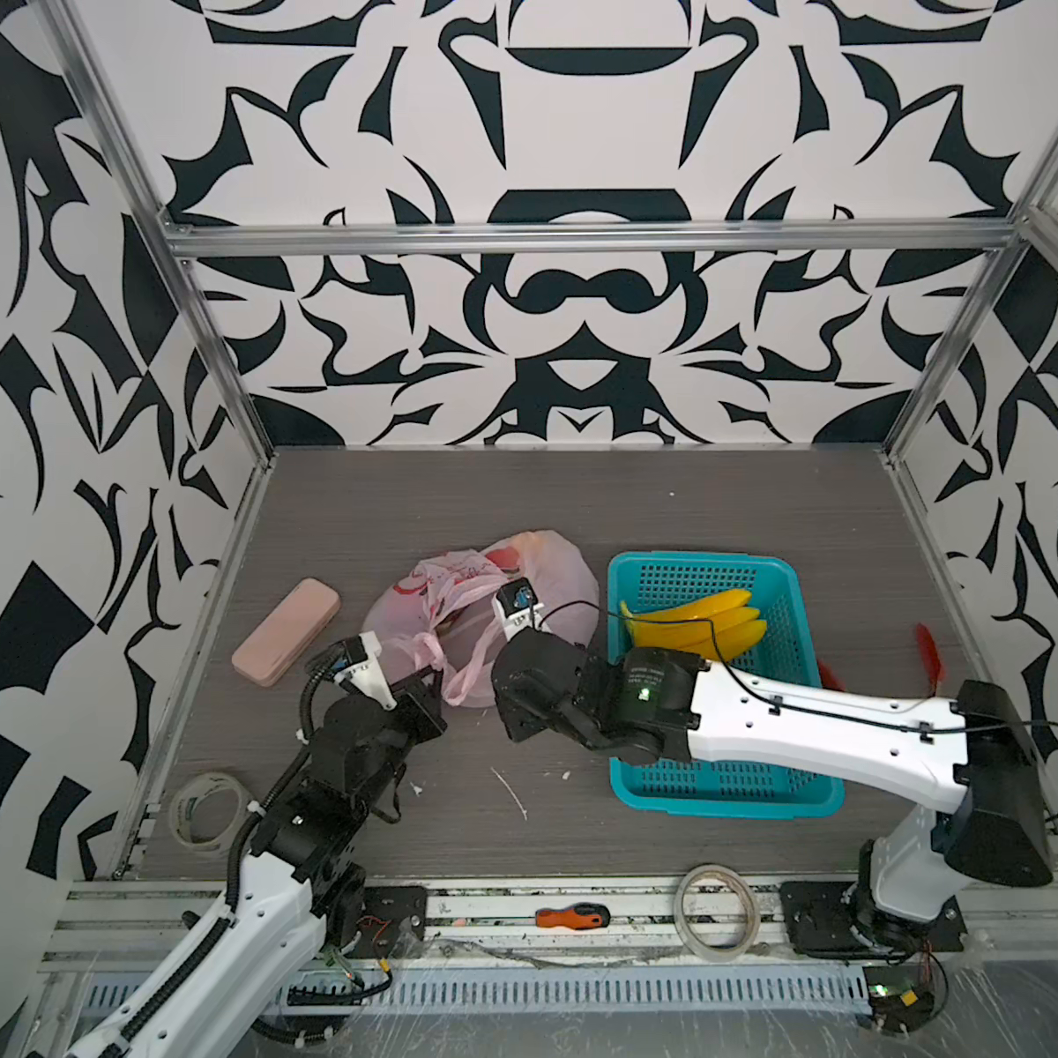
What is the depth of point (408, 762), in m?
0.733
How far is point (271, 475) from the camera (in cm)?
123.6
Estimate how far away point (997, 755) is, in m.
0.483
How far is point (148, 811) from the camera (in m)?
0.855
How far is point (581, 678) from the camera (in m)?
0.540
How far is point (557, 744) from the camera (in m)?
0.892
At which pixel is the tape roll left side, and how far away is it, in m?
(194, 786), 0.814 m
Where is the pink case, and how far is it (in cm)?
(269, 651), 94.4 cm
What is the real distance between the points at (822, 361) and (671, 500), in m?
0.351
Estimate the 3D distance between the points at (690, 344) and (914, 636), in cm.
57.4
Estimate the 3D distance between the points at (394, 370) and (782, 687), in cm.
88.8
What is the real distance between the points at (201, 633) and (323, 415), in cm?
43.5
